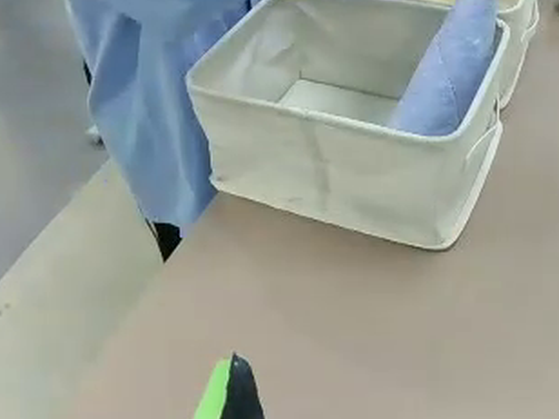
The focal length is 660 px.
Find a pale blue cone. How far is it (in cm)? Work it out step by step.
Location: (451, 57)
Endpoints: (431, 45), (486, 72)
Size in pixels = sqrt((486 - 431)^2 + (72 - 45)^2) = 61 px
True size: about 6.0 cm
Distance from the camera = focal length * true size / size in pixels = 660 * 6.0 / 61 = 64.9 cm
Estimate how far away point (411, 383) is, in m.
0.529
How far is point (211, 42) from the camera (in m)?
0.781
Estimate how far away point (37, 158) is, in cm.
212.8
